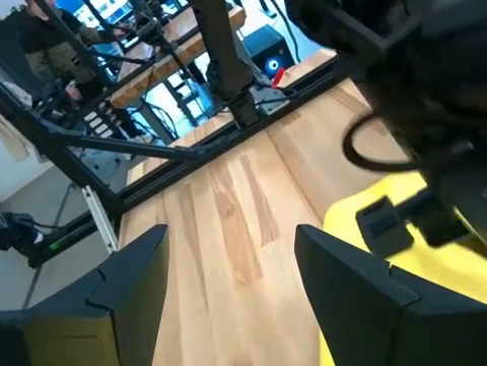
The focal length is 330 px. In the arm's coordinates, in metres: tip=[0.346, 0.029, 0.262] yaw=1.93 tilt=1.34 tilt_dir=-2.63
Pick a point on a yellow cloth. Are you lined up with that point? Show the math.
Yellow cloth: at (450, 265)
Spot straight below the gripper: below the image
Gap right in the image ≈ 0.098 m
Gap up in the image ≈ 0.135 m
Image right, in the arm's axes = (cos(yaw), sin(yaw)) = (cos(1.93), sin(1.93)) = (-0.352, 0.936)
Image up, in the arm's axes = (-sin(yaw), cos(yaw)) = (-0.936, -0.352)
Move = gap right · image right + gap up · image up = 0.098 · (-0.352, 0.936) + 0.135 · (-0.936, -0.352) = (-0.161, 0.044) m
New position = tip + move = (0.346, 0.029) + (-0.161, 0.044) = (0.185, 0.073) m
Distance to move = √((-0.161)² + 0.044²) = 0.167 m
Lined up (within 0.02 m)? 0.167 ≥ 0.02, so no
